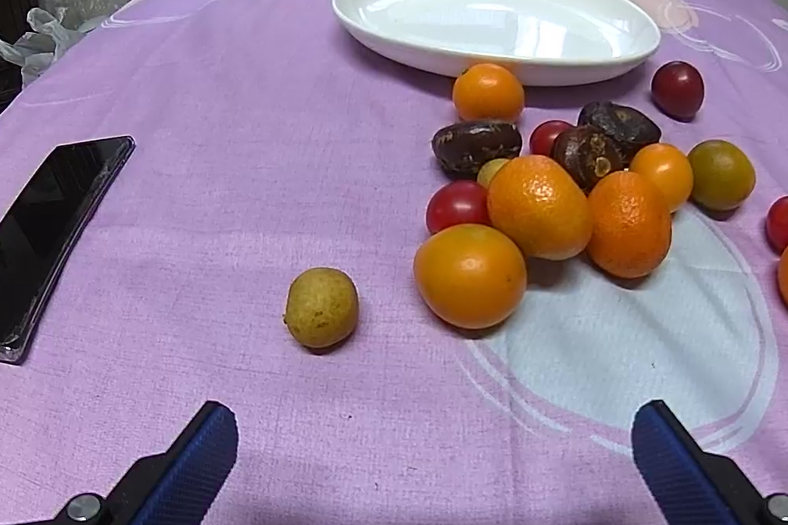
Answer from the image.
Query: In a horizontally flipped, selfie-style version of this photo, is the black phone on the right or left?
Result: Right
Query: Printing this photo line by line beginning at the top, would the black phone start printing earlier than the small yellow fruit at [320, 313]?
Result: Yes
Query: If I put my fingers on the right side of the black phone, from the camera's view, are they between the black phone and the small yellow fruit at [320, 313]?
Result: Yes
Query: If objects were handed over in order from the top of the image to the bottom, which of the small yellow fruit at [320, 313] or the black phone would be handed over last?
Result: The small yellow fruit
